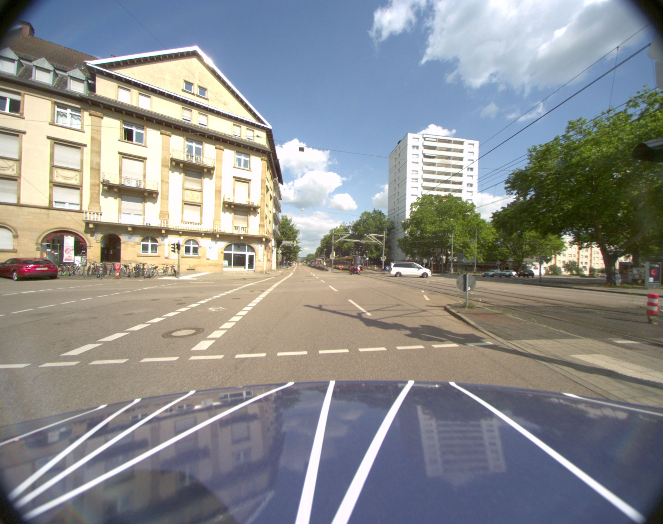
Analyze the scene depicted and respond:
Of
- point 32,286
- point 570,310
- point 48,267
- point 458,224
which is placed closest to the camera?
point 570,310

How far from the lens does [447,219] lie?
191 ft

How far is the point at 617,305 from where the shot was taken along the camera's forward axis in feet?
36.7

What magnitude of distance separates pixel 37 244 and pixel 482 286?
1485 inches

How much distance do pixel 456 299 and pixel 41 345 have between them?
13.8 metres

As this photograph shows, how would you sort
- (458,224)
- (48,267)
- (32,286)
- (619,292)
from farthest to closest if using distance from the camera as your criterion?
(458,224), (619,292), (48,267), (32,286)

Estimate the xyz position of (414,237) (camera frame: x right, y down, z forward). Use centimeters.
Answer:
(2296, -756, 6557)

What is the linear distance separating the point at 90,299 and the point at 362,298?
1165 cm

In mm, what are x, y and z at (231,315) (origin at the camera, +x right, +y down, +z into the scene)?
(-3180, 1594, 7333)

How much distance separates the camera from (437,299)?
11.2 metres

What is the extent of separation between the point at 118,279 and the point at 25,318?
12880 mm

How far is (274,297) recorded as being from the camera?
11.0 m

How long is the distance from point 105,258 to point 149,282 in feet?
38.6

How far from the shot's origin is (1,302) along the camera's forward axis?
9.00 meters

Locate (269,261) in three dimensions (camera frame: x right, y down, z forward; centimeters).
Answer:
(-937, -42, 3440)

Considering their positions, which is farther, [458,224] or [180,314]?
[458,224]

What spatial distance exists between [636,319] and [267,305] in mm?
12673

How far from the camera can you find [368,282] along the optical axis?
2142 cm

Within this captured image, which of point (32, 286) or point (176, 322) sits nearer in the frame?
point (176, 322)

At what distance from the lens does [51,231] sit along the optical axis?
64.6ft

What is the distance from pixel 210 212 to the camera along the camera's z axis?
1031 inches

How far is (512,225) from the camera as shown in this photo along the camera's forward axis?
31270 mm

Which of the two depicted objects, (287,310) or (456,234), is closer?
(287,310)
